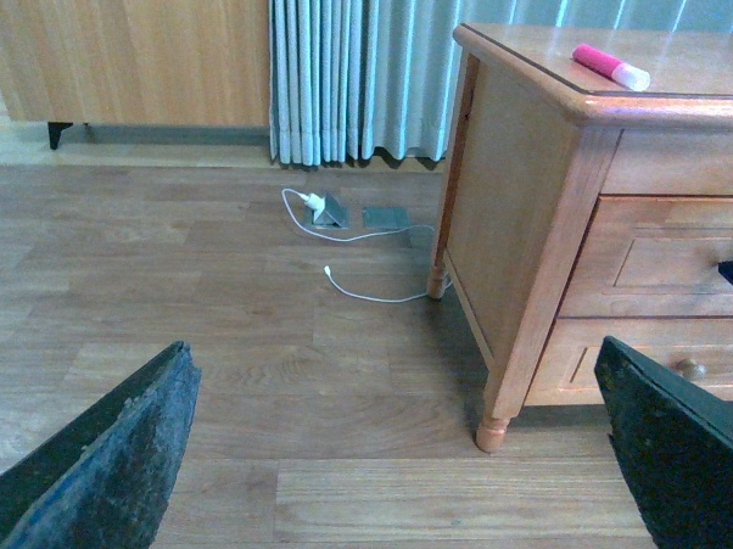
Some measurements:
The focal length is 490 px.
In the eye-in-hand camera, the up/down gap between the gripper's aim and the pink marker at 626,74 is 2 mm up.
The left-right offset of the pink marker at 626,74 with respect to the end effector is 228 mm right.
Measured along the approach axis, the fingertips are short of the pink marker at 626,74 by 350 mm.
